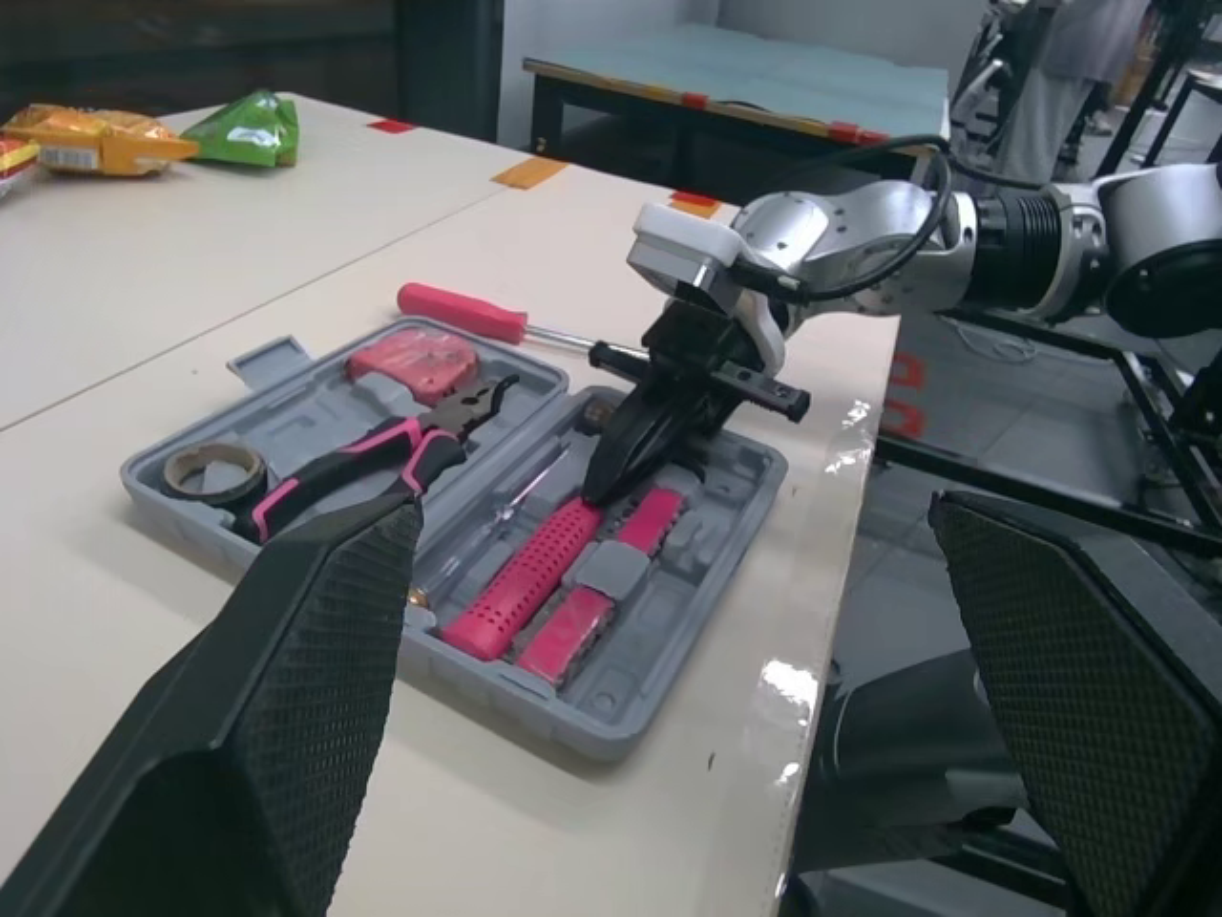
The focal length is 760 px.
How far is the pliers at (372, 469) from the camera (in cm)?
34.6
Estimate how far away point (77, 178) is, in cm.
60.9
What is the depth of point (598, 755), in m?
0.240
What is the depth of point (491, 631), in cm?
26.4
